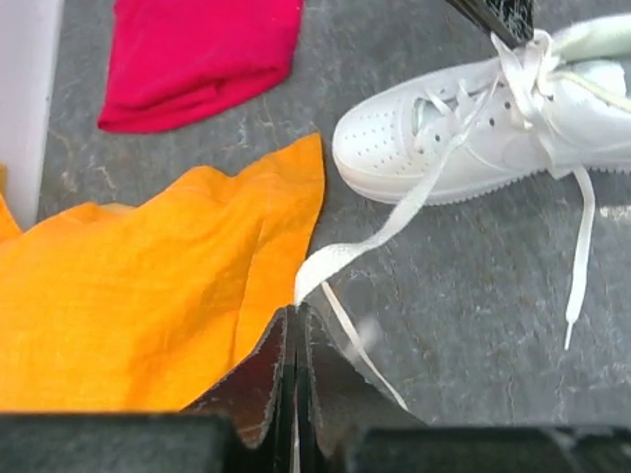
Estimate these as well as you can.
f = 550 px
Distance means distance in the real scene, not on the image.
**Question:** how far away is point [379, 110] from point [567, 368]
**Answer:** 220 mm

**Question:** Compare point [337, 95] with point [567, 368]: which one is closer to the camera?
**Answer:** point [567, 368]

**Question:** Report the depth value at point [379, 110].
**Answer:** 396 mm

